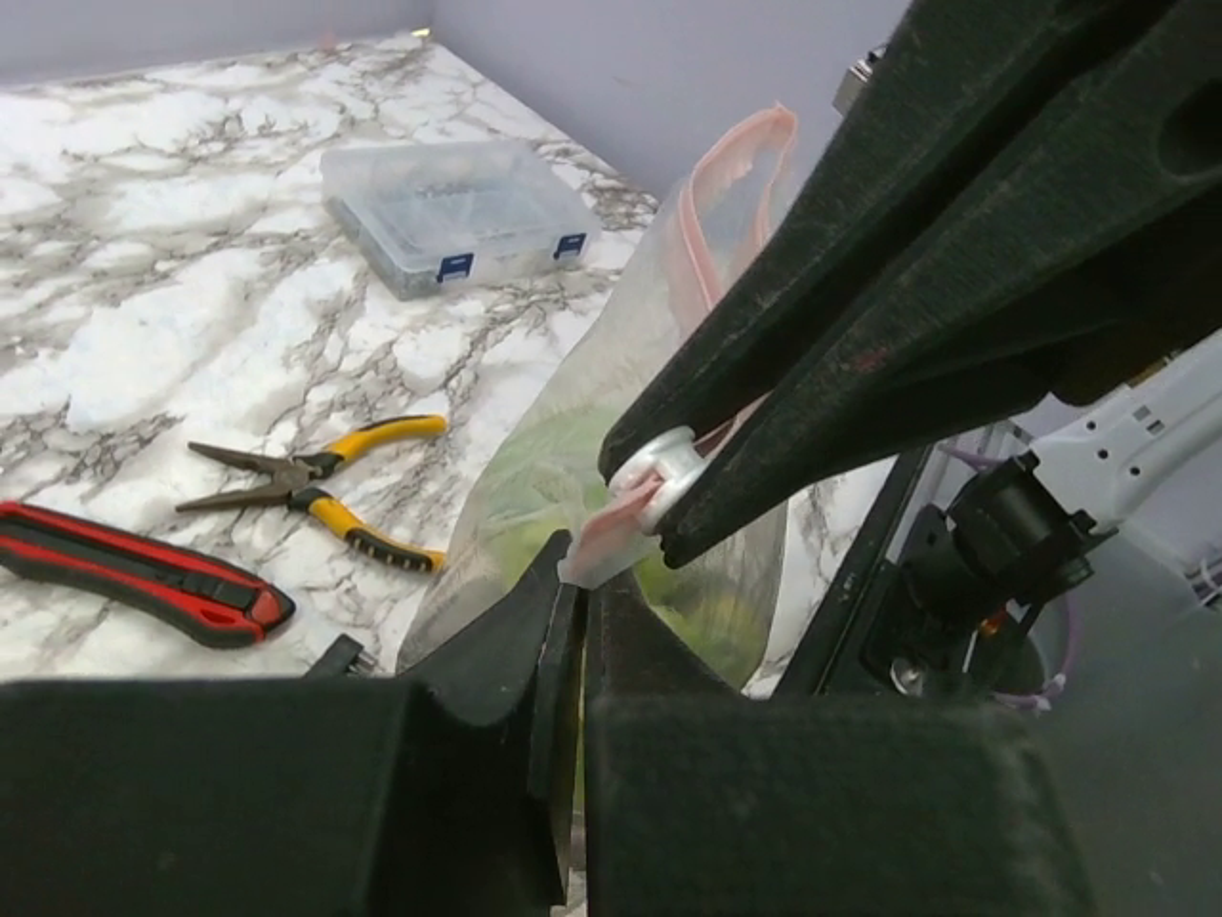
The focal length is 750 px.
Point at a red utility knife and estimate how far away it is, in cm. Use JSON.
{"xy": [205, 597], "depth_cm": 36.0}
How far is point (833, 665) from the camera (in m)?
0.504
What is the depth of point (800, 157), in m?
0.747
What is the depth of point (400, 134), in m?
0.712
